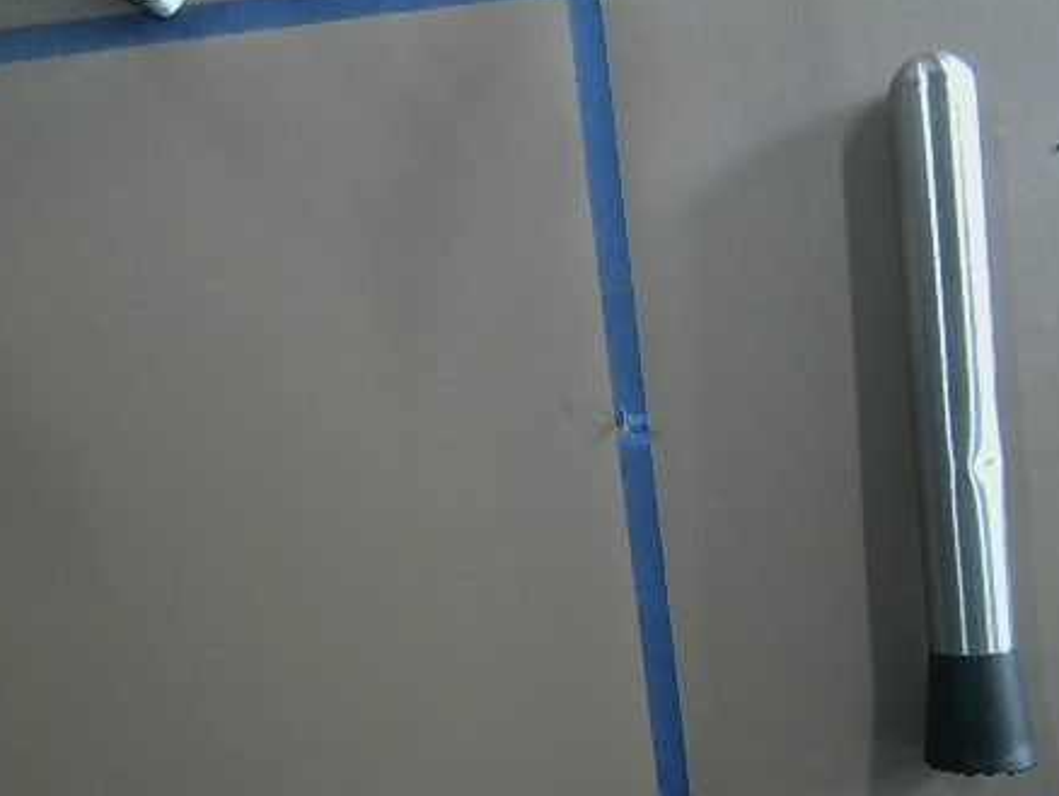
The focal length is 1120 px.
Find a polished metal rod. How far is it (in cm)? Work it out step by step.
Position in the image: (980, 727)
Endpoints: (941, 53), (981, 773)
Size in pixels = √((981 - 941)² + (773 - 53)²) = 721 px
Physical size ≈ 20.7 cm
Distance = focal length × physical size / size in pixels = 1120 × 20.7 / 721 = 32.2 cm
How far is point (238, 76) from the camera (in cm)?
33.5
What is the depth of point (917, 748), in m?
0.352
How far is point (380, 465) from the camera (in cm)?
34.5
